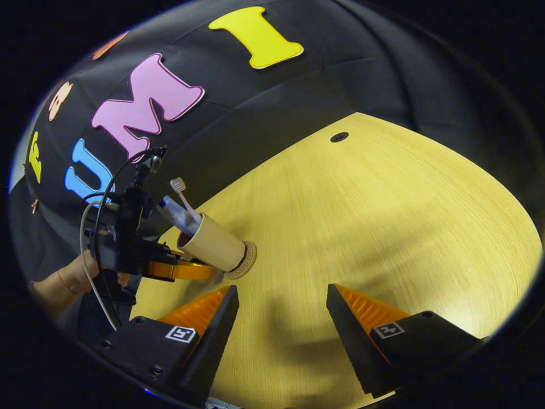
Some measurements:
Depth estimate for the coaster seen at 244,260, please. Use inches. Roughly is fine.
~12 inches.
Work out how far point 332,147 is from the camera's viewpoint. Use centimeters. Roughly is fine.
~43 centimeters.
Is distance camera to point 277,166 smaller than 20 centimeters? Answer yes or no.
No.
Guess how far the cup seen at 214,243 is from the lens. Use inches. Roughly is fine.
~11 inches.
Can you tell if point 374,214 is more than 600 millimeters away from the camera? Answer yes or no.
No.
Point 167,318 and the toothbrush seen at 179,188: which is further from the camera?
The toothbrush seen at 179,188.
